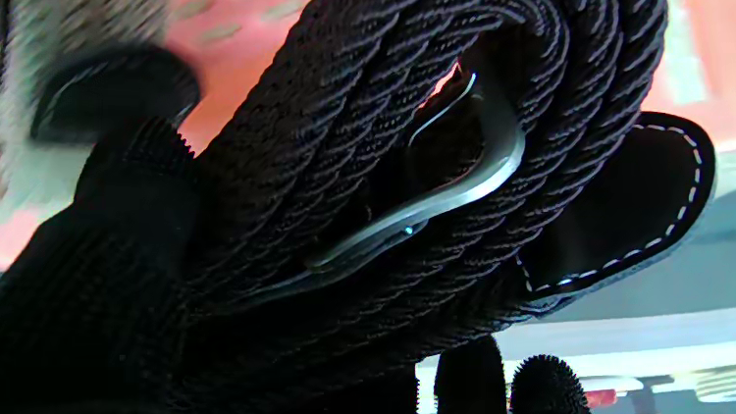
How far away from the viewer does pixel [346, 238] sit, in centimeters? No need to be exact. Approximately 10cm
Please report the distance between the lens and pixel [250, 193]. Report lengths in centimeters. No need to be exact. Approximately 9cm
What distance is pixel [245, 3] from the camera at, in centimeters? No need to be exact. Approximately 19cm
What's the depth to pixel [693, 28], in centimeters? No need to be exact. Approximately 17cm
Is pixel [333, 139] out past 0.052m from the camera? Yep
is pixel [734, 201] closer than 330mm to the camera Nope
